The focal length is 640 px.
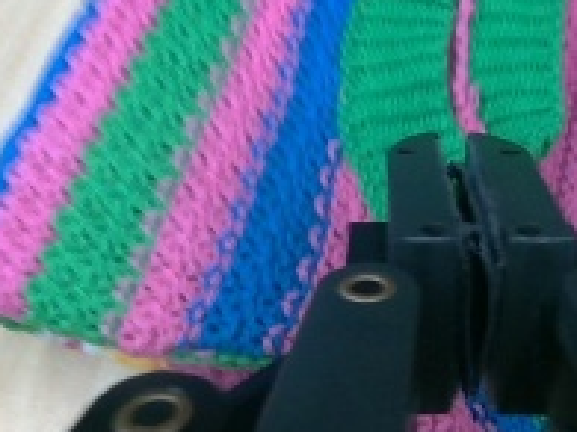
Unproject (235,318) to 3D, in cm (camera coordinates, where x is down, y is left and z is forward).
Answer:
(1.7, 0.8, 10.9)

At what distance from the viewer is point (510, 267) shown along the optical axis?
0.07 m

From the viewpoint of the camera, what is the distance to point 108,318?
11.3cm

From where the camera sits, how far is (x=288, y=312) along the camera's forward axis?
10.9 cm

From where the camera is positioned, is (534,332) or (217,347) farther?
(217,347)

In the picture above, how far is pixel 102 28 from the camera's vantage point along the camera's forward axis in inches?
5.25

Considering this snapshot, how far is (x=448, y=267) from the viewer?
0.252 ft

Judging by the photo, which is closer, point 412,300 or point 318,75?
point 412,300

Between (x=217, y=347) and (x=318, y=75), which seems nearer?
(x=217, y=347)

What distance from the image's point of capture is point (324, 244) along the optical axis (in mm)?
113

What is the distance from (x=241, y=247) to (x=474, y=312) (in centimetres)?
4.4

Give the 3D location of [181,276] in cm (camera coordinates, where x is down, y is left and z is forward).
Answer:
(1.0, 1.7, 11.1)

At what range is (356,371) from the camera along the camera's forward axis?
0.06m

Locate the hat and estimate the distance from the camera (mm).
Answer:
(226,125), 125 mm

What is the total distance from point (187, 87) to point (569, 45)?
0.08 m

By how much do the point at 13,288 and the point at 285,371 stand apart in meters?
0.07

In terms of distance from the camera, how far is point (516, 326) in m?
0.08

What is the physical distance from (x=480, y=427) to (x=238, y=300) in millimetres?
47
